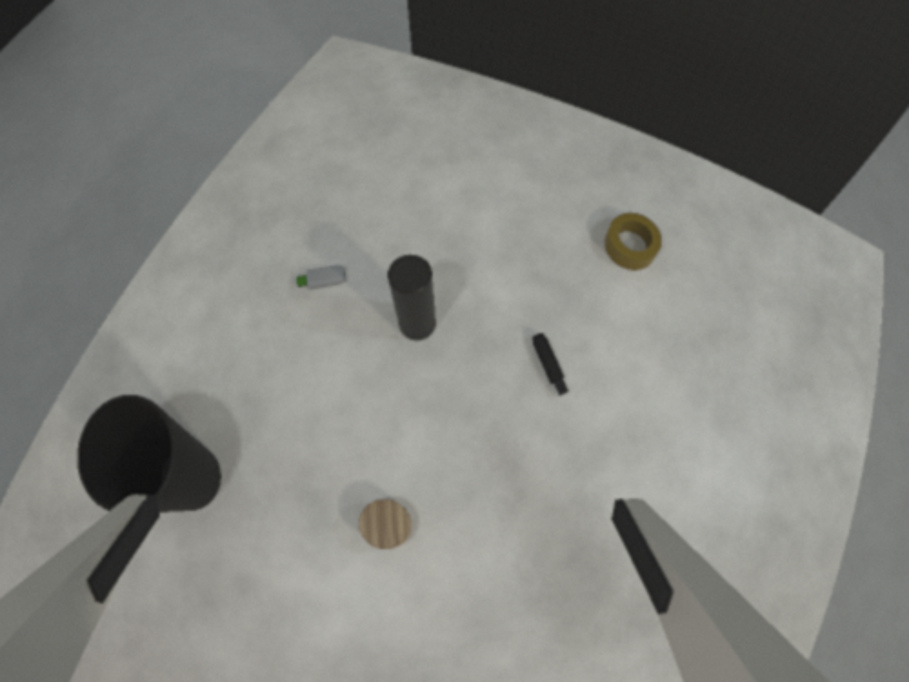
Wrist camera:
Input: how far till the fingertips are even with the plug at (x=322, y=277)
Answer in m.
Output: 0.367
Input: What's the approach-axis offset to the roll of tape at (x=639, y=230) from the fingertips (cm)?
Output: 38.5
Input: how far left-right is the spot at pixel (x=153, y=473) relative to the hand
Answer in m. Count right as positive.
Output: -0.210
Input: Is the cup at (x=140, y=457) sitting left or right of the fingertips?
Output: left
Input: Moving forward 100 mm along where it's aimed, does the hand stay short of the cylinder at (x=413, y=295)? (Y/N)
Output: Y.
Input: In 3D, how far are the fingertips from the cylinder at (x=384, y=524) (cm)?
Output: 28.4
